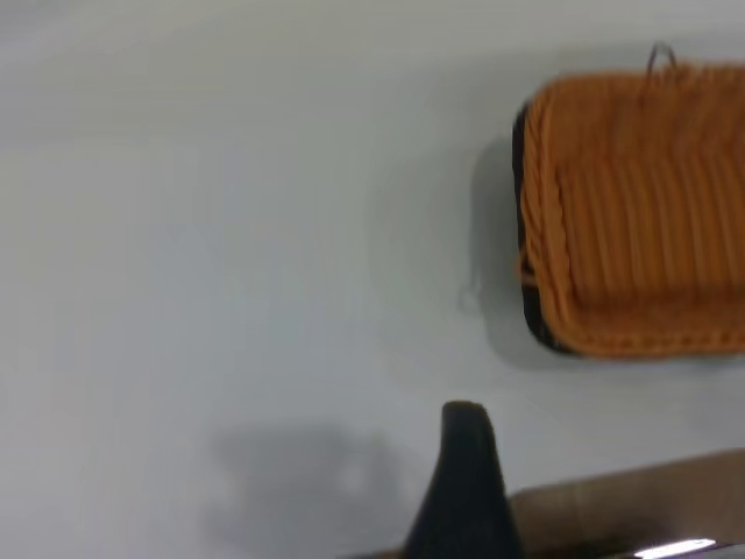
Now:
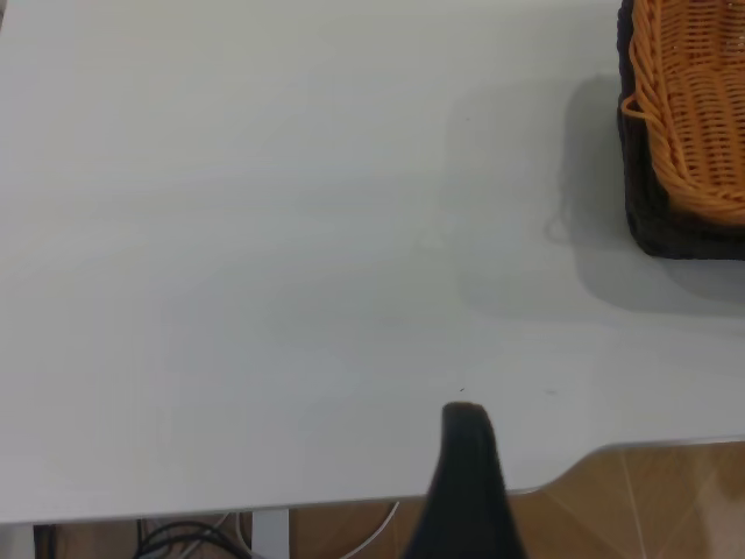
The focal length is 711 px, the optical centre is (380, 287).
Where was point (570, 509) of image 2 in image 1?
hidden
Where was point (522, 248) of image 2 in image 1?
[433, 340]
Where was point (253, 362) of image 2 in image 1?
[197, 490]
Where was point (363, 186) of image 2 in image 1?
[280, 288]
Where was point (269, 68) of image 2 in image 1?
[168, 155]
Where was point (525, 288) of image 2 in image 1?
[438, 382]
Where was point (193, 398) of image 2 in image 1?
[148, 533]
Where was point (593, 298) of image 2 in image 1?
[497, 386]
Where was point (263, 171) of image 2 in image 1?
[180, 281]
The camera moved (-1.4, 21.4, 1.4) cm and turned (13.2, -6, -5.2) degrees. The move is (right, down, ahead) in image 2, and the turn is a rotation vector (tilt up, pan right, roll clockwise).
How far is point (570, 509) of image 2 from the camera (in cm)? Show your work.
Match in image 1: hidden, so can't triangulate
Estimated depth ~ 148.3 cm
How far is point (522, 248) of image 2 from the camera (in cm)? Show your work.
Match in image 1: (433, 340)
Lens distortion: small
Corrected for the turn = (433, 340) rotated by (-13.2, 6, 5.2) degrees = (500, 521)
Disparity in y = 521 - 248 = 273 px
Pixels from centre = 521 - 287 = 234 px
Depth = (focal length * move down - pixels from centre * move ahead) / disparity = (711 * 21.4 - 234 * 1.4) / 273 = (15215.4 - 327.6) / 273 = 14887.8 / 273 = 54.5 cm
